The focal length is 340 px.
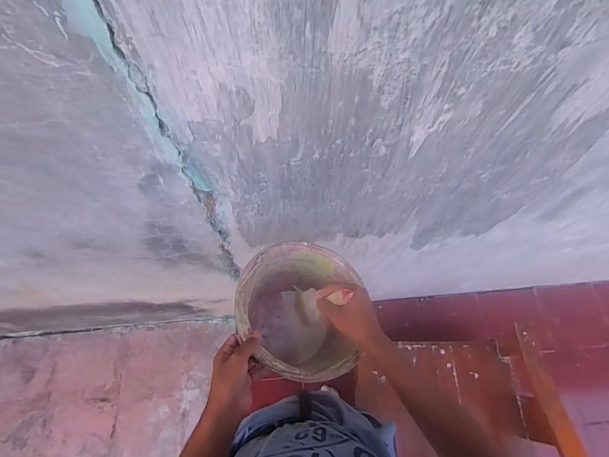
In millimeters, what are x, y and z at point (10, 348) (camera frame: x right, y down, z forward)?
(-1401, 571, 1599)

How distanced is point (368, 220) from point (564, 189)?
466mm

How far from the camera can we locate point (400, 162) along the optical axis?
646 mm

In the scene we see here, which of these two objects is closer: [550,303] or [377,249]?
[377,249]

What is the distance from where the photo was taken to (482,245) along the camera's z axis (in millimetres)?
1083

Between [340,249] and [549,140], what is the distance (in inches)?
22.35

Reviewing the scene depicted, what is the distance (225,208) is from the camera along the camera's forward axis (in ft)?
2.428

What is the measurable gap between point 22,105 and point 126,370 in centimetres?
148.2

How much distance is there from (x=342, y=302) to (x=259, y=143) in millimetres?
303

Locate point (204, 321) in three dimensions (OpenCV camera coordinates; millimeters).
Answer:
(-480, 450, 1617)

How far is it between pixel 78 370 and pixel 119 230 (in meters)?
1.200

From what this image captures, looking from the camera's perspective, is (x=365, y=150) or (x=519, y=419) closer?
(x=365, y=150)

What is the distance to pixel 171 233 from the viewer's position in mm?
819

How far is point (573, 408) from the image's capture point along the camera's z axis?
1558mm

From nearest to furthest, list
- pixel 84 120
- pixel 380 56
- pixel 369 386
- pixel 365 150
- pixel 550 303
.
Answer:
pixel 380 56 → pixel 84 120 → pixel 365 150 → pixel 369 386 → pixel 550 303

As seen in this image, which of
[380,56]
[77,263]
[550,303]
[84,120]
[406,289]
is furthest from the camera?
[550,303]

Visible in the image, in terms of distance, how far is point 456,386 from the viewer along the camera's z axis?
124.1 cm

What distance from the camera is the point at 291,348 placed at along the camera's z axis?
0.738m

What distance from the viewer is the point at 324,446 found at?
0.437 meters

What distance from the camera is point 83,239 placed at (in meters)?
0.803

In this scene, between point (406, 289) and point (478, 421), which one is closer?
point (478, 421)

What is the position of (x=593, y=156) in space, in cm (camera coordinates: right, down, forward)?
(58.7, -14.5, 68.1)

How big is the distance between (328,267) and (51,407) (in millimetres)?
1634
